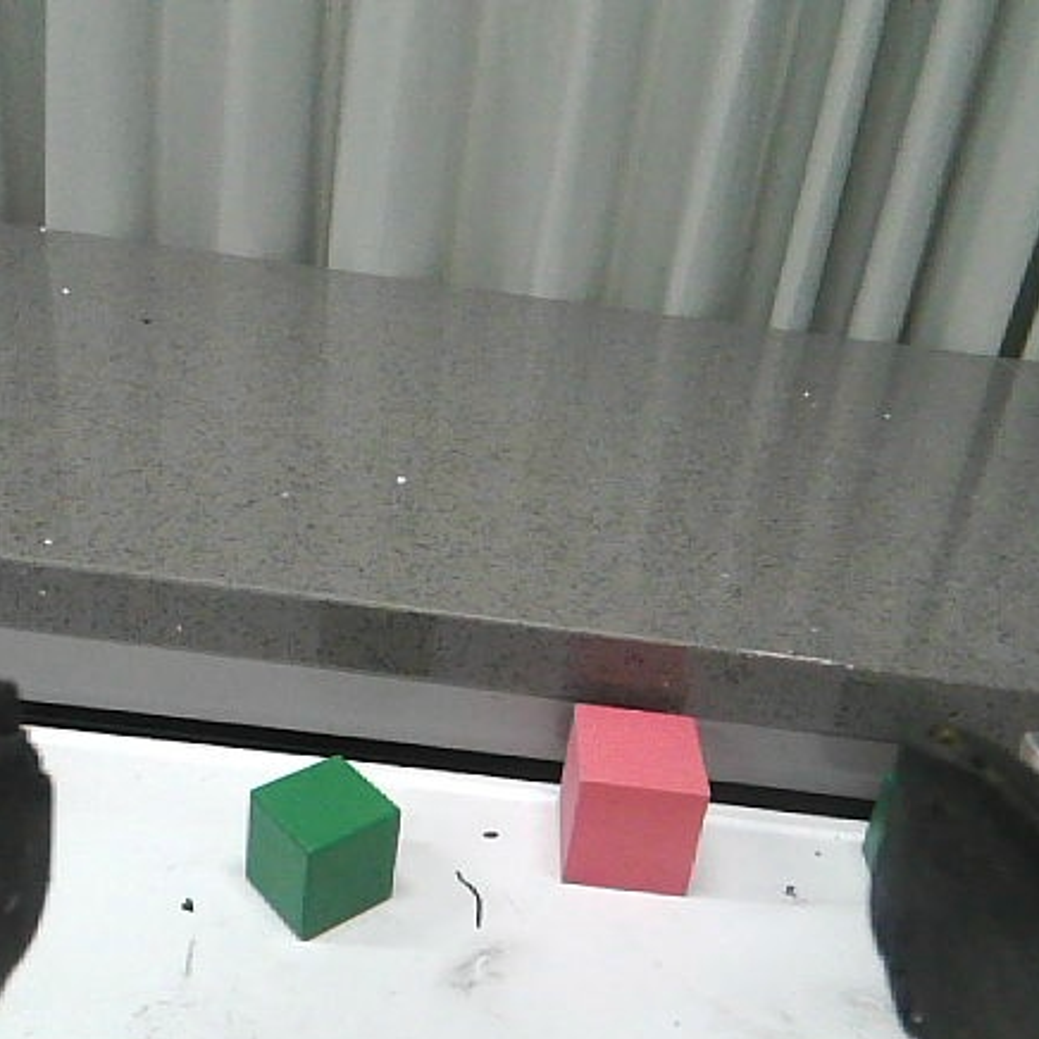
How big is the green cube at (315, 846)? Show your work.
Actual size: about 7.3 cm
Edge pixels: (252, 878), (397, 806)
Size in the image = sqrt((397 - 252)^2 + (878 - 806)^2) = 162 px
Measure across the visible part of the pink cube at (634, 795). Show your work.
Actual size: about 8.0 cm
Edge pixels: (624, 886), (644, 713)
Size in the image = sqrt((644 - 624)^2 + (886 - 713)^2) = 174 px
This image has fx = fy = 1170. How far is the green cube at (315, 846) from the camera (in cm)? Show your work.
Distance = focal length * actual size / size in the image = 1170 * 7.3 / 162 = 52.7 cm
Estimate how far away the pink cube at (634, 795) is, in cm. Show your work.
Distance = focal length * actual size / size in the image = 1170 * 8.0 / 174 = 53.8 cm
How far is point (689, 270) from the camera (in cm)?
111.8
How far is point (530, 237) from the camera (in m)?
1.120
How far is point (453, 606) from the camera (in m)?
0.578
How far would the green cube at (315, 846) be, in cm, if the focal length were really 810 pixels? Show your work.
Distance = focal length * actual size / size in the image = 810 * 7.3 / 162 = 36.5 cm
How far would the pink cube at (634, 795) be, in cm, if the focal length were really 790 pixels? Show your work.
Distance = focal length * actual size / size in the image = 790 * 8.0 / 174 = 36.3 cm
